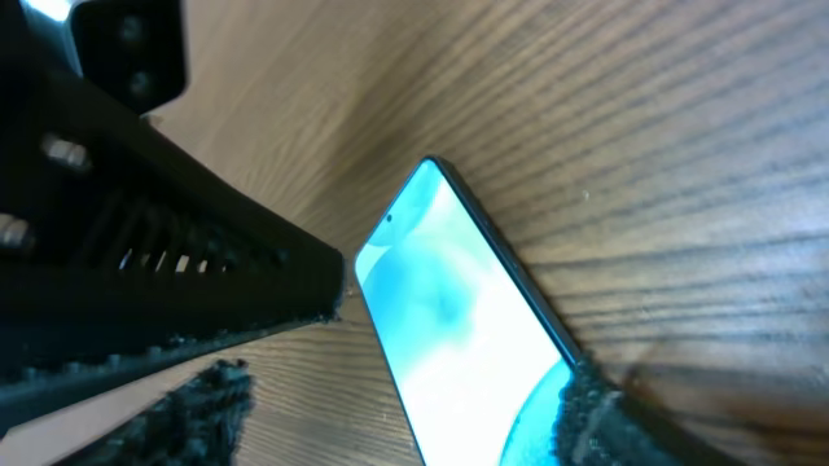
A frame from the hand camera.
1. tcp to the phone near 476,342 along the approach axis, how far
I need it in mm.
~45 millimeters
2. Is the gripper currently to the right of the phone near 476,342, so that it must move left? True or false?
false
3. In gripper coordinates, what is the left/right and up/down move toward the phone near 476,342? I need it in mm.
right: 22 millimeters, down: 25 millimeters
